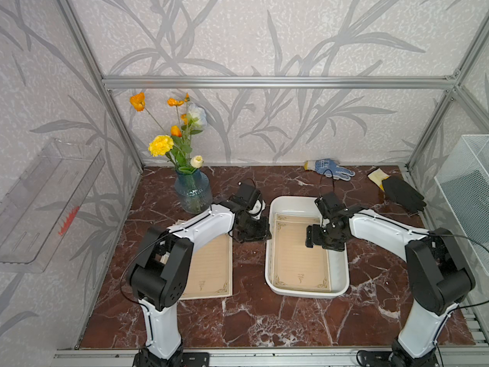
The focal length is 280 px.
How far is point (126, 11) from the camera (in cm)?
81.0
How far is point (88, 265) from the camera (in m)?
0.926
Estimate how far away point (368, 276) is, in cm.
91.7
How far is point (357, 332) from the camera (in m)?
0.813
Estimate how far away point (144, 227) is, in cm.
104.4
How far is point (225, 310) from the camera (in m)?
0.849
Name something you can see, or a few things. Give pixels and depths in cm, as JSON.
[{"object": "blue dotted work glove", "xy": [324, 166], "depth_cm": 120.3}, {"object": "glass vase with flowers", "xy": [194, 192], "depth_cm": 99.8}]
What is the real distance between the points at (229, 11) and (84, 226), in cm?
79.2
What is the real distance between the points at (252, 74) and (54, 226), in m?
0.719
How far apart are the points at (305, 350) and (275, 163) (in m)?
0.743
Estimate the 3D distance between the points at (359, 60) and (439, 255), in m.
0.670
